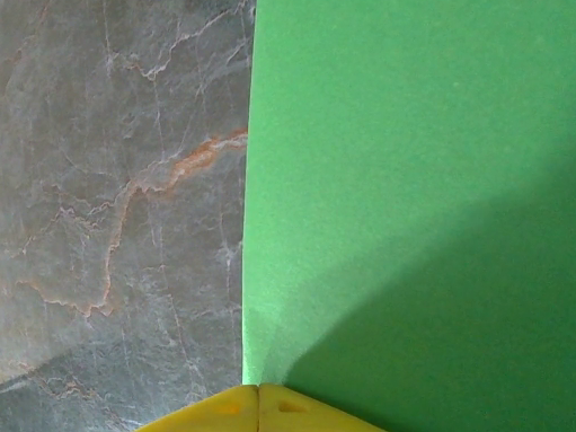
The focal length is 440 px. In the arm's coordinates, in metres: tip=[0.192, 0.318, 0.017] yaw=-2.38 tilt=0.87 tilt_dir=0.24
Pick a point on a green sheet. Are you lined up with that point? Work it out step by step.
Green sheet: pixel (431, 225)
Going straight down, the gripper lands at: (276, 401)
Gap right in the picture ≈ 0.033 m
Gap up in the picture ≈ 0.039 m
Picture right, in the arm's axes = (cos(yaw), sin(yaw)) = (cos(-2.38), sin(-2.38)) = (-0.724, -0.690)
Picture up, in the arm's axes = (-sin(yaw), cos(yaw)) = (0.690, -0.724)
Move = gap right × picture right + gap up × picture up = 0.033 × (-0.724, -0.690) + 0.039 × (0.690, -0.724) = (0.003, -0.051) m
Target = tip + move = (0.192, 0.318) + (0.003, -0.051) = (0.195, 0.267) m
Length of the move = √(0.003² + (-0.051)²) = 0.051 m
Lined up (within 0.02 m)? 0.051 ≥ 0.02, so no
